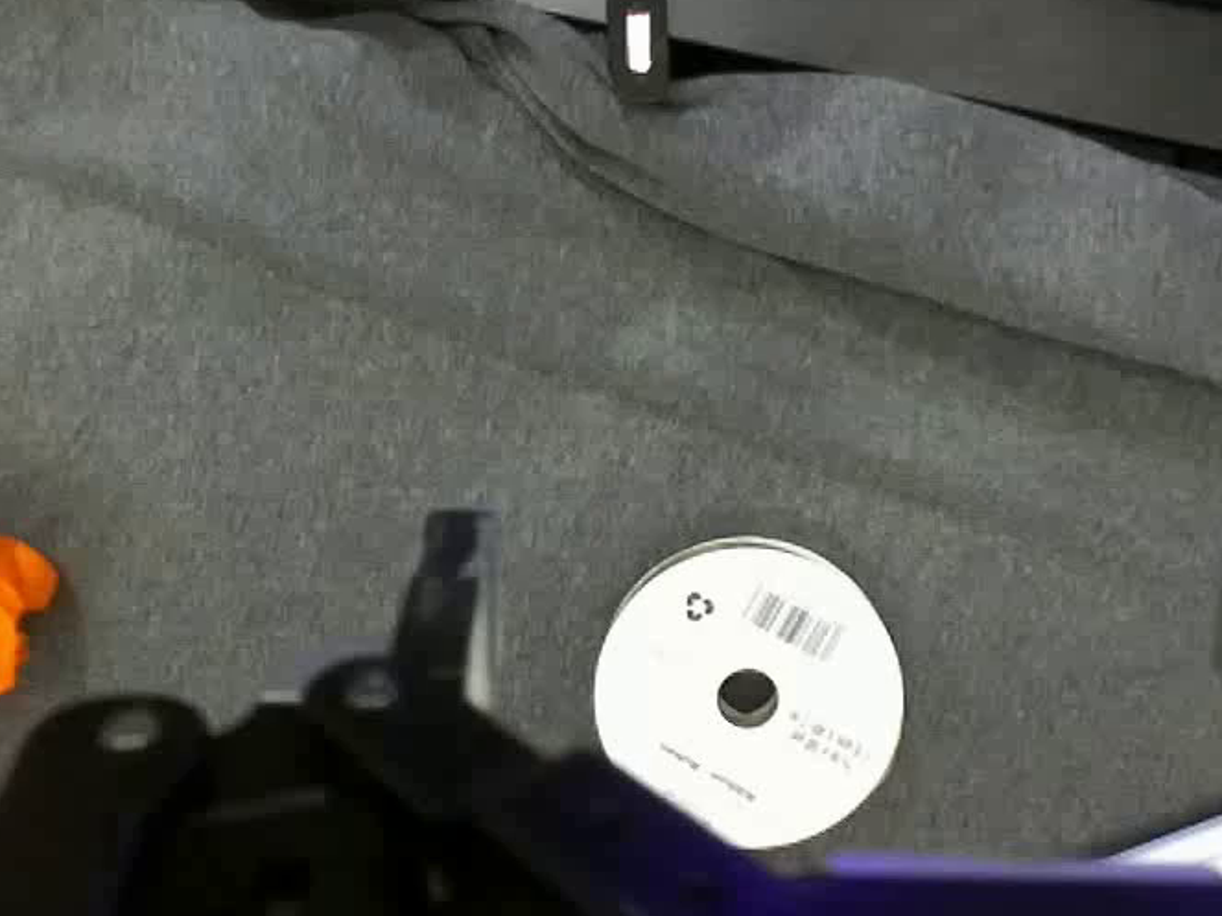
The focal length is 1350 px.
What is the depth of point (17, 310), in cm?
46.7
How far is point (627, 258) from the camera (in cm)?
45.3
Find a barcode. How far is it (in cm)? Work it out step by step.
Location: (778, 614)
Edge pixels: (750, 602), (836, 645)
Span in pixels = sqrt((836 - 750)^2 + (645 - 602)^2) = 96 px
True span ≈ 3.1 cm
Distance from the camera = focal length * true span / span in pixels = 1350 * 3.1 / 96 = 43.6 cm
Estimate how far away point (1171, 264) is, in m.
0.426
